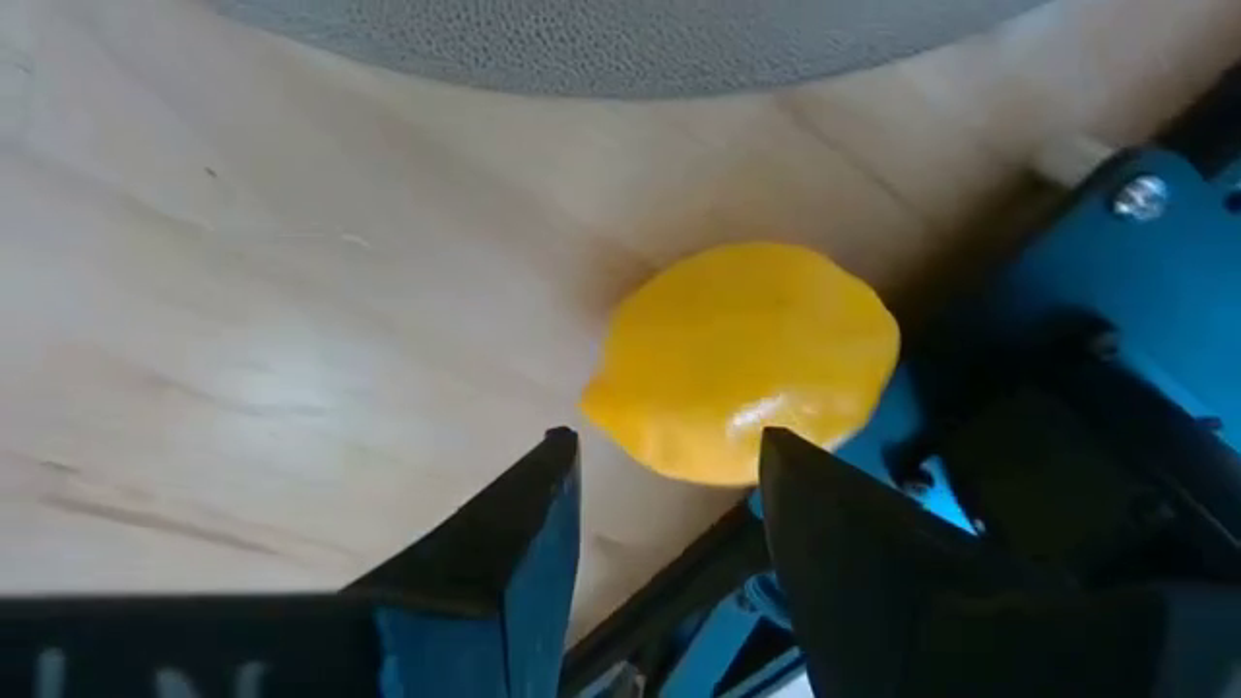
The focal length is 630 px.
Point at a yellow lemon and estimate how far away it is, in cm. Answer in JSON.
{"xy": [747, 359], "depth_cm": 12.9}
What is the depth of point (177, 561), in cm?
20.3
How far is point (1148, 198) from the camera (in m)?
0.128
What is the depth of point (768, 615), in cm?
18.8
